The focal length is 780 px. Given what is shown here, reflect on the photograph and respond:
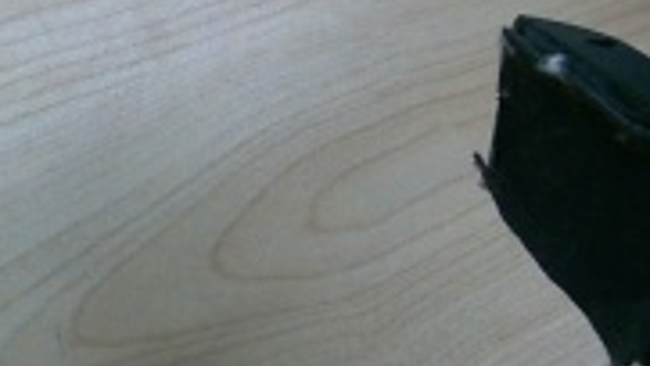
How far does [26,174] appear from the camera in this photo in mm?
152

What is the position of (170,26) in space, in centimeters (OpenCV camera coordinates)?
(-3.4, -3.5, 17.0)

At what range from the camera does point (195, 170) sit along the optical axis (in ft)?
0.524

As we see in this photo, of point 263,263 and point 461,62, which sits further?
point 461,62

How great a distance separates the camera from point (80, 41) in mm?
164

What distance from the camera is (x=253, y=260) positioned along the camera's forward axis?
15.6 centimetres

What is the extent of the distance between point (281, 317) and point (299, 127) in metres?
0.040

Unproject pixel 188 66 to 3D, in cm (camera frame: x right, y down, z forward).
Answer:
(-3.0, -2.5, 16.7)

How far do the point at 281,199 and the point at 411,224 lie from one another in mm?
27

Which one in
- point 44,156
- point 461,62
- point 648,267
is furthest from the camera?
point 461,62

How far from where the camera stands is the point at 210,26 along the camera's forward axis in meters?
0.172

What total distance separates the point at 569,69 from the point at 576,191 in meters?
0.014

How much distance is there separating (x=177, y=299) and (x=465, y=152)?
6.9 centimetres

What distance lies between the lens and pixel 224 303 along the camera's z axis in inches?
6.01

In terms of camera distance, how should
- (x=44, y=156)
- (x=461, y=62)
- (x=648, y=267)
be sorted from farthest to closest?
1. (x=461, y=62)
2. (x=44, y=156)
3. (x=648, y=267)

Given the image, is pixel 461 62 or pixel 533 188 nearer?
pixel 533 188

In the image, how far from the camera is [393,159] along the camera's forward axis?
6.69 inches

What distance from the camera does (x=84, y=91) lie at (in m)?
0.160

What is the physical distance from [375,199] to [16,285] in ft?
0.242

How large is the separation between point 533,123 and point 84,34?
103mm

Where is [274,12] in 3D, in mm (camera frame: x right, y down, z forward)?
(-11, -39, 176)

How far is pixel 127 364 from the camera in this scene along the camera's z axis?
14.5 cm

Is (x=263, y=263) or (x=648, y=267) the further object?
(x=263, y=263)
